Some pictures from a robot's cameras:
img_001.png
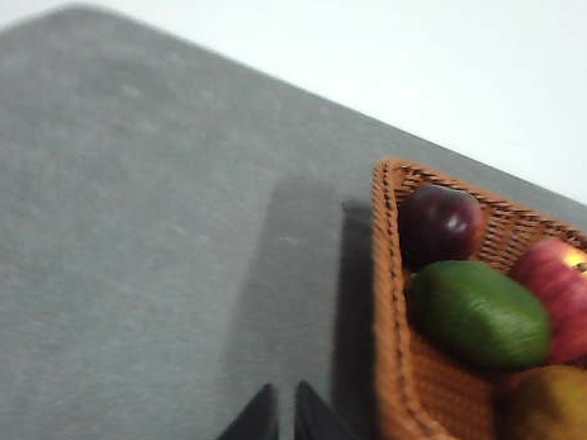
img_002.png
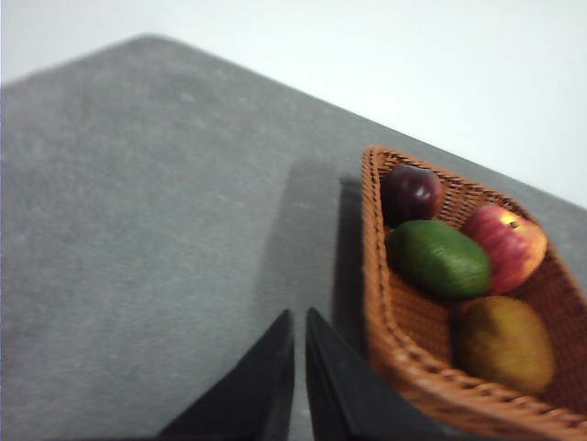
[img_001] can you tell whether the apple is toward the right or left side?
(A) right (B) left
A
